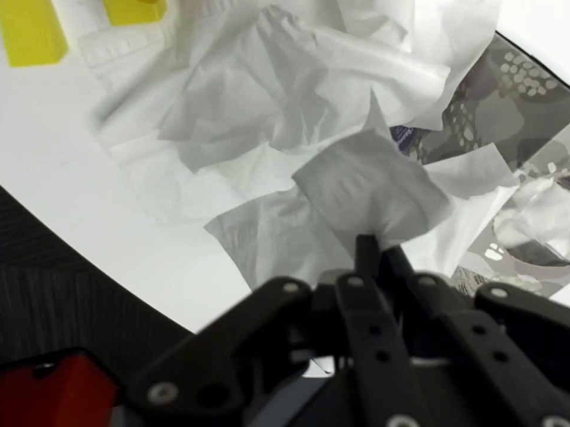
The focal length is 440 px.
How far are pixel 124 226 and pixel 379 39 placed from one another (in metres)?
0.266

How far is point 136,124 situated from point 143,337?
1.538 m

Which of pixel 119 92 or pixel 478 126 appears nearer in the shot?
pixel 478 126

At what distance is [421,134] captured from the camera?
324 millimetres

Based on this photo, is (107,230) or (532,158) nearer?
(532,158)

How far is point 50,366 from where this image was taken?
1.648m

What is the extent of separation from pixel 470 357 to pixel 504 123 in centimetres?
21.8

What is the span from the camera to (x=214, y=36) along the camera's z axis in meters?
0.280

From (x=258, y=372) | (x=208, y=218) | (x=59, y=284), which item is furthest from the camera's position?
(x=59, y=284)

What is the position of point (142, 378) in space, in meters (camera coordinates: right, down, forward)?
(-0.029, 0.034, 0.089)

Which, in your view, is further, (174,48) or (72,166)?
(72,166)

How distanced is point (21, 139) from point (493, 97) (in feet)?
1.105

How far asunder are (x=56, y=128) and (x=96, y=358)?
1.694 meters

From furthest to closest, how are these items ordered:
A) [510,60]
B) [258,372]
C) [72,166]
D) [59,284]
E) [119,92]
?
[59,284] → [72,166] → [119,92] → [510,60] → [258,372]

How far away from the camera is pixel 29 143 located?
334 millimetres

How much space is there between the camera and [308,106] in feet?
0.913

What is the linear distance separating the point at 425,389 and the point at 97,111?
12.15 inches

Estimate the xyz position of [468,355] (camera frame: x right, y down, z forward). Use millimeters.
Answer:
(38, 29, 89)

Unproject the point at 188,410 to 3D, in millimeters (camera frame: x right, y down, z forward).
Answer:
(-18, 38, 83)

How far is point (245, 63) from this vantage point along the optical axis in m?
0.275

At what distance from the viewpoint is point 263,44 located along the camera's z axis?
0.868 ft

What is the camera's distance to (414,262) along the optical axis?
0.171 meters

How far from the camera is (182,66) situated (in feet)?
0.967
